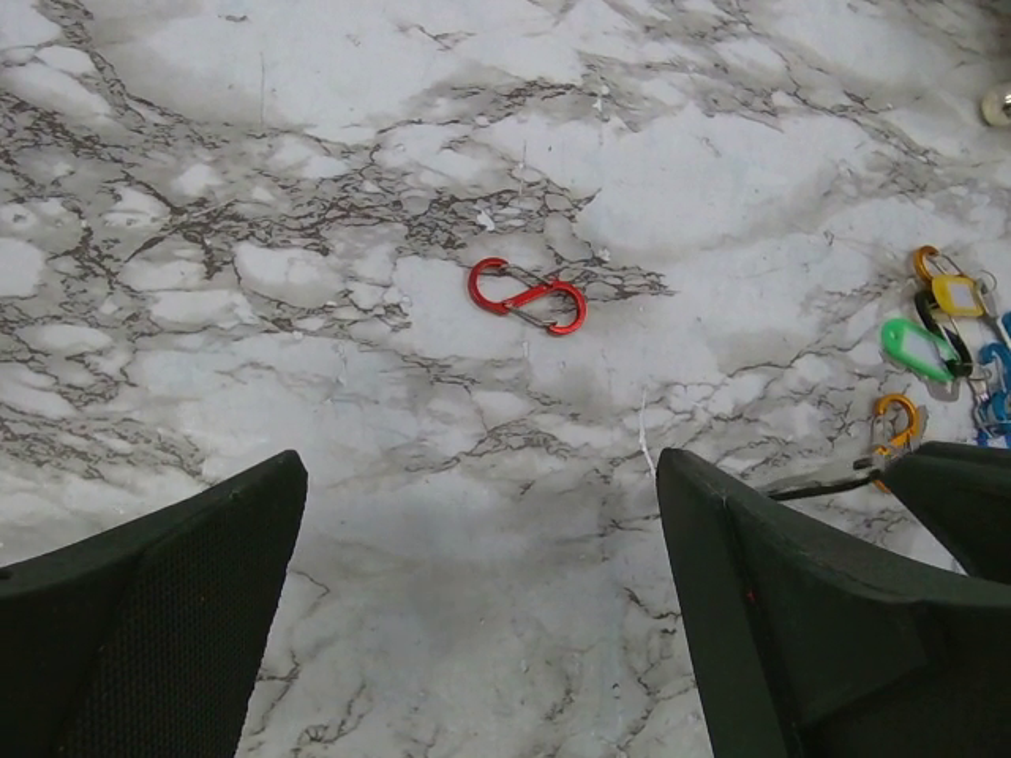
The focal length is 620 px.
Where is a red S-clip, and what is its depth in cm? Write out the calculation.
Position in the image: (545, 288)
Opposite edges: (469, 275), (585, 317)
Size in the image = √((585 − 469)² + (317 − 275)²) = 123 px
True size ≈ 5.1 cm
Depth = focal length × true size ÷ size in the image = 620 × 5.1 ÷ 123 = 25.7 cm
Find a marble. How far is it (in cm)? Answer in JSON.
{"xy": [258, 190], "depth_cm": 23.7}
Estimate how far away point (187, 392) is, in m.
0.22
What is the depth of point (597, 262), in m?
0.28
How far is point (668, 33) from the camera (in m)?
0.31
